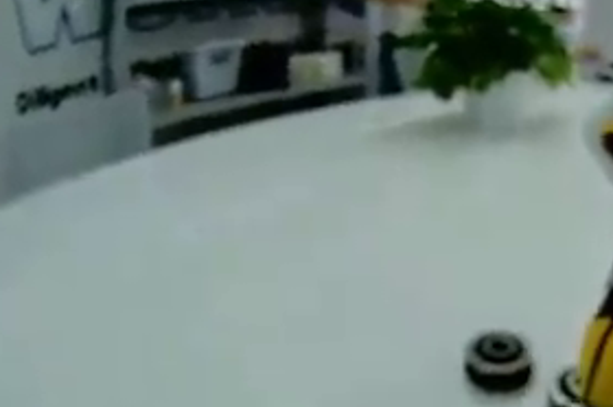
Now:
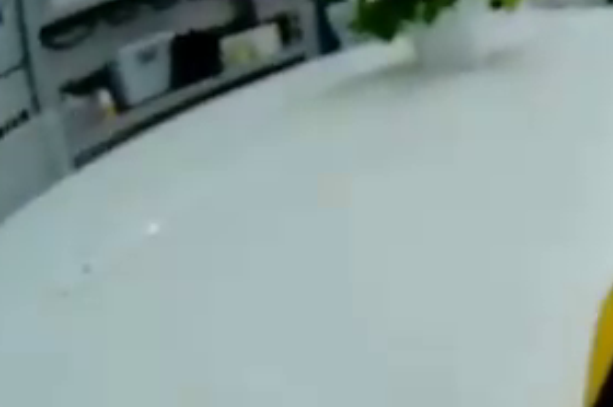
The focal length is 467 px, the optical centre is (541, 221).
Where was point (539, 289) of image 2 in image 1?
[516, 283]
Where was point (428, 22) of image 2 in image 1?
[479, 90]
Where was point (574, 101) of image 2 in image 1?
[580, 174]
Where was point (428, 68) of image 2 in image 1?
[475, 124]
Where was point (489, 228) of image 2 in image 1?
[495, 247]
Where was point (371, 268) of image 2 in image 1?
[418, 257]
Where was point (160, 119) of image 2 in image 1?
[221, 117]
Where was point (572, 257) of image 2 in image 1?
[541, 270]
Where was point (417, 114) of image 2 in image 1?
[461, 165]
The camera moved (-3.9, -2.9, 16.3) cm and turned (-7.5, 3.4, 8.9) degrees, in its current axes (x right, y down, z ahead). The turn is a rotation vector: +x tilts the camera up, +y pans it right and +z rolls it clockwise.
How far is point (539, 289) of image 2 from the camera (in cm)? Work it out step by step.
Match in image 1: (516, 283)
Lens distortion: small
Corrected for the turn = (516, 283) rotated by (7.5, -3.4, -8.9) degrees = (494, 227)
Parallax in y = 227 - 289 = -62 px
Pixels from centre = 227 - 221 = 6 px
Depth = (focal length · move down - pixels from centre · move ahead) / parallax = (467 · (-2.9) - 6 · 16.3) / (-62) = (-1354.3 - 97.8) / (-62) = -1452.1 / (-62) = 23.4 cm
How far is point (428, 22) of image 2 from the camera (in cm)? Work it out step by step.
Match in image 1: (479, 90)
Lens distortion: too large to triangulate
Estimated depth ≈ 67.9 cm
